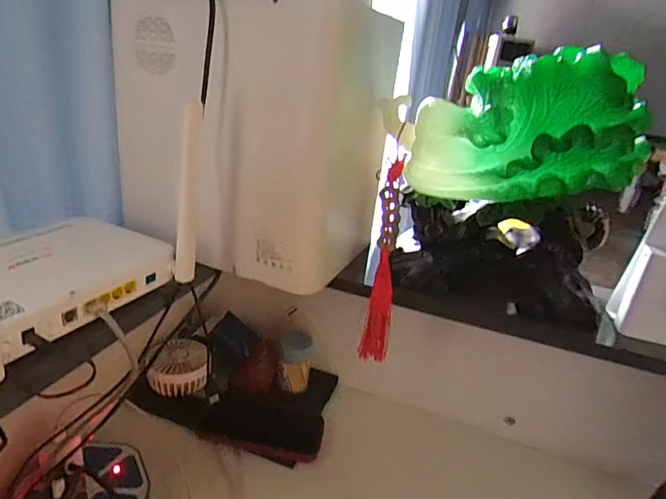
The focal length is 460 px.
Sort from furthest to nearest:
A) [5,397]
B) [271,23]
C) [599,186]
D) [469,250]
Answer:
[469,250]
[599,186]
[271,23]
[5,397]

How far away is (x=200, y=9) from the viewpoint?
0.417 meters

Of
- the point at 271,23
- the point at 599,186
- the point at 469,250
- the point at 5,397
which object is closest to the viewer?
the point at 5,397

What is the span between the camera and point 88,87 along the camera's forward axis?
0.475 m

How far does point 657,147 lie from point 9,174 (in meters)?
2.752

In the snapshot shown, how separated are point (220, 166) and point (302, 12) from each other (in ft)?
0.531

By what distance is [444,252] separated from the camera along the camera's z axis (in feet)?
1.650

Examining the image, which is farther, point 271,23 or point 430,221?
point 430,221

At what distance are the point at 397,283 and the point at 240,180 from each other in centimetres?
21.0

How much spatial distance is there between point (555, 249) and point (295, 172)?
0.270 metres

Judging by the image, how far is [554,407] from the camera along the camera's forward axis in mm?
599

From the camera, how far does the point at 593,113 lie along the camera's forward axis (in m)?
0.399

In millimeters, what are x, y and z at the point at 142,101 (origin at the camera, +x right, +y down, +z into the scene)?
(-200, -155, 470)

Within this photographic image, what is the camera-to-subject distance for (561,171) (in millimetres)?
433

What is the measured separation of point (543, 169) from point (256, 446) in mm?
466

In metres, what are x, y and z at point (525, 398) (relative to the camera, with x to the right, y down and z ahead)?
(0.247, 0.193, 0.614)

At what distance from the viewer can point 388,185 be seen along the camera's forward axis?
0.518 metres

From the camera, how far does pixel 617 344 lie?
483mm

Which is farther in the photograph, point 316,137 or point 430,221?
point 430,221

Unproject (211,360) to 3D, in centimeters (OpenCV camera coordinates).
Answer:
(-17.8, 16.2, 66.2)

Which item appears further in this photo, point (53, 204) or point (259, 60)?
point (53, 204)

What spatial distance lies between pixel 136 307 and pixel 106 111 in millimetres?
227

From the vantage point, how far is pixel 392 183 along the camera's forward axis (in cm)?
52.1
